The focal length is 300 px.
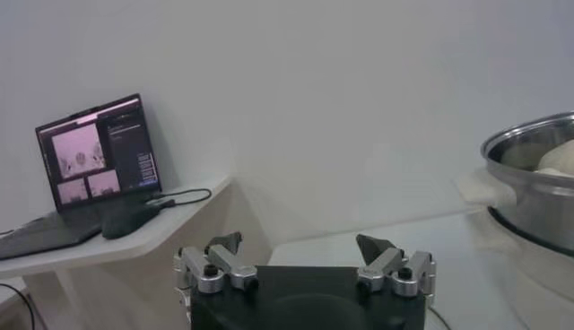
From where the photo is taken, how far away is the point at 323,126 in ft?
2.208

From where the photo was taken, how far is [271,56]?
0.659m

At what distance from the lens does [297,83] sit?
662 mm

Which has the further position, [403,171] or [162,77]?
[162,77]

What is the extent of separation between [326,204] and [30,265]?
1.870 ft

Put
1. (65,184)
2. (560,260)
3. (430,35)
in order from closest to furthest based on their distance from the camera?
(560,260), (430,35), (65,184)

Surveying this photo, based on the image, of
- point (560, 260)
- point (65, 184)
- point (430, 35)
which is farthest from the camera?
point (65, 184)

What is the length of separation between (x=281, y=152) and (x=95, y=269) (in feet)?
2.314

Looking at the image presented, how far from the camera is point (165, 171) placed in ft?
2.555

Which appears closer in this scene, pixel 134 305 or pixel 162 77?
pixel 162 77

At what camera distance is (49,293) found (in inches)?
36.73

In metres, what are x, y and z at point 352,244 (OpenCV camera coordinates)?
(0.141, 0.173, 0.654)

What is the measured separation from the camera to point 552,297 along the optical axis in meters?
0.298

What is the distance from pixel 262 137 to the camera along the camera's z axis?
707 millimetres

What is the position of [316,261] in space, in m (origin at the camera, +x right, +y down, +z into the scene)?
(0.059, 0.205, 0.636)

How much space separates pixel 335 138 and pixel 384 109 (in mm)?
121

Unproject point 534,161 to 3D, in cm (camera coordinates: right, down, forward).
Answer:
(33.7, -0.6, 39.8)

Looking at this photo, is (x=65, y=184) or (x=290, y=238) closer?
(x=290, y=238)

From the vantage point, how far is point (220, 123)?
2.359 ft

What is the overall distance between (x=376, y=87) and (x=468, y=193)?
0.366m

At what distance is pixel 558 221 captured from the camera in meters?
0.261

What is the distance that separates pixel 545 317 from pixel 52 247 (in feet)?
2.365

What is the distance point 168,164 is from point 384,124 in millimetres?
549
